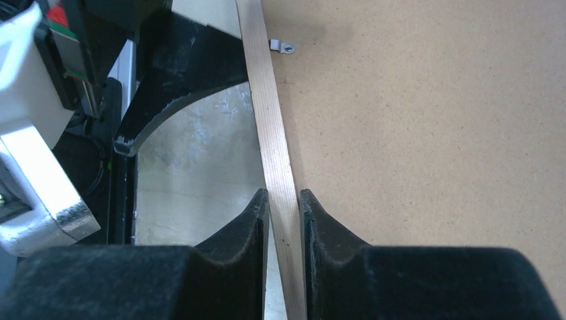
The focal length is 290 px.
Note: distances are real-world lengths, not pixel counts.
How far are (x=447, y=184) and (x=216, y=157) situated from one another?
20.0 centimetres

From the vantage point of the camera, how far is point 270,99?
0.161 meters

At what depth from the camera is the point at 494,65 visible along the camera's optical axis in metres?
0.191

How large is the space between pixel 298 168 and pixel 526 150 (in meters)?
0.155

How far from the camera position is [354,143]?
17.9cm

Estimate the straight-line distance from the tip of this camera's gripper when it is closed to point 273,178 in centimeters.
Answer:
1.0

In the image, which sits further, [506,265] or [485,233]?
[485,233]

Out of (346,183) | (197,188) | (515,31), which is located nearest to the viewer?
(346,183)

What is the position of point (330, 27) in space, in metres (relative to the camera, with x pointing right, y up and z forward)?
(0.027, 0.090, 0.187)

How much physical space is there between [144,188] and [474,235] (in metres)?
0.291

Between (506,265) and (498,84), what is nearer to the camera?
(506,265)

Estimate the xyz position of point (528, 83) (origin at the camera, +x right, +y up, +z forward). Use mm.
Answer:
(162, 55, 193)

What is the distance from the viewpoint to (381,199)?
0.585 feet

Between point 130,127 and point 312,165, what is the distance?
0.106 meters

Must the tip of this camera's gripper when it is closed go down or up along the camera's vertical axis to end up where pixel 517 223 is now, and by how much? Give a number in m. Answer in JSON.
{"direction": "down", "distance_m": 0.023}

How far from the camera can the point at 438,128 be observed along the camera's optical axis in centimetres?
18.4

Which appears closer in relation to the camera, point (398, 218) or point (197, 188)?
point (398, 218)

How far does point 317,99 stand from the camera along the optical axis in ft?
0.584

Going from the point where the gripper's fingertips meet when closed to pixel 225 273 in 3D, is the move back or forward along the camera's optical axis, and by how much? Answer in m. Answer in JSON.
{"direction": "back", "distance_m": 0.111}

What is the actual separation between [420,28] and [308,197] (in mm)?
149

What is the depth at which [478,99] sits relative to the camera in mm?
187

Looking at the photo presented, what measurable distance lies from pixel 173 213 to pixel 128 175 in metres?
0.068

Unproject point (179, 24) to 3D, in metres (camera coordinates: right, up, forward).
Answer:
(-0.071, 0.092, 0.187)

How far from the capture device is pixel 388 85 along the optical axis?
185mm

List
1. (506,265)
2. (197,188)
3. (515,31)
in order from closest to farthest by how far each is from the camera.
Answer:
(506,265)
(515,31)
(197,188)

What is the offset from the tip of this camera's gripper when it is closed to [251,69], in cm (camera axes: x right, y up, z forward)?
(-2.0, 7.0, 1.6)

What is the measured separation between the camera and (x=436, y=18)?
0.637 feet
